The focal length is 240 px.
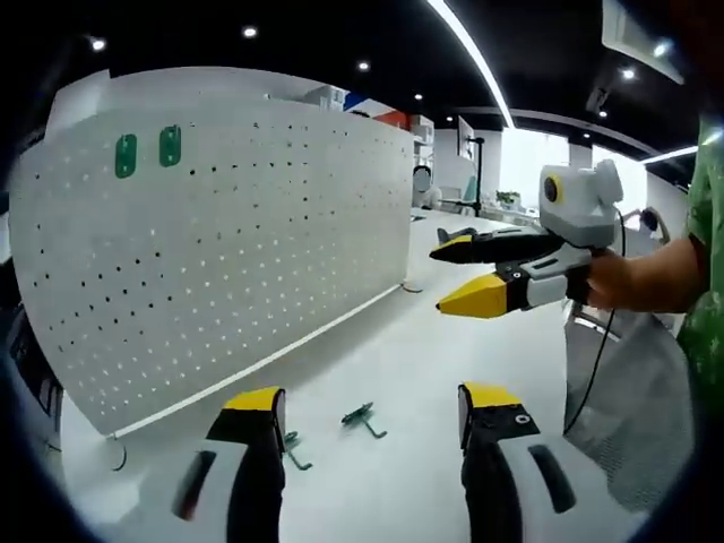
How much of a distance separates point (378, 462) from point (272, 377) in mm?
191

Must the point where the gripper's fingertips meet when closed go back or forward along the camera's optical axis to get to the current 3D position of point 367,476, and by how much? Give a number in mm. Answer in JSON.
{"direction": "forward", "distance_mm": 55}

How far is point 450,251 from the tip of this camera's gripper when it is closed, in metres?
0.161

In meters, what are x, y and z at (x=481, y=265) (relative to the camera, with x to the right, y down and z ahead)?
(0.387, -0.040, 0.751)

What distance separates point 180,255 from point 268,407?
21.4 cm

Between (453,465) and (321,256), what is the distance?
0.340 metres

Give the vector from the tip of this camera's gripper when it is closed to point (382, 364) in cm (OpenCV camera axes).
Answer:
(2.5, 8.1, 21.7)

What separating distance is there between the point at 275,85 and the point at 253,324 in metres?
3.216

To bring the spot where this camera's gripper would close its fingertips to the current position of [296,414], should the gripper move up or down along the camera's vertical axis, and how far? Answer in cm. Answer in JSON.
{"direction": "down", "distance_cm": 11.9}

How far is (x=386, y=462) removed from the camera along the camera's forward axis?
0.196 meters

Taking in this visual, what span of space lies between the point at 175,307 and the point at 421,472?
32.1 centimetres

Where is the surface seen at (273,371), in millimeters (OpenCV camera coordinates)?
(-140, 140, 315)

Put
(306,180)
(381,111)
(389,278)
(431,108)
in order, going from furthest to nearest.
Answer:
(431,108)
(381,111)
(389,278)
(306,180)

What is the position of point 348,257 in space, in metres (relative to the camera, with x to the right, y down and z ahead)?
(-0.033, -0.034, 0.420)

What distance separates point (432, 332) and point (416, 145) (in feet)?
15.528

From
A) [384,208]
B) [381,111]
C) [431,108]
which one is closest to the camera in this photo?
[384,208]

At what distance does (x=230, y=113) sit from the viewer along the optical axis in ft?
0.620

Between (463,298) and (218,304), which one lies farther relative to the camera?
(218,304)

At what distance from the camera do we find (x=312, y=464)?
0.622 ft

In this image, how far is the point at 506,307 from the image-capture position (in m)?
0.145

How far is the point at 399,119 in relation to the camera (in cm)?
412.0

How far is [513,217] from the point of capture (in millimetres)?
2685

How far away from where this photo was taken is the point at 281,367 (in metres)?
0.326

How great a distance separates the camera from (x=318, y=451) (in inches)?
8.07

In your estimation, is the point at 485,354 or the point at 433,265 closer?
the point at 485,354

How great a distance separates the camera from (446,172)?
486.6cm

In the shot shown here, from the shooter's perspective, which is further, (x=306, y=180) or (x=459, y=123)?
(x=459, y=123)
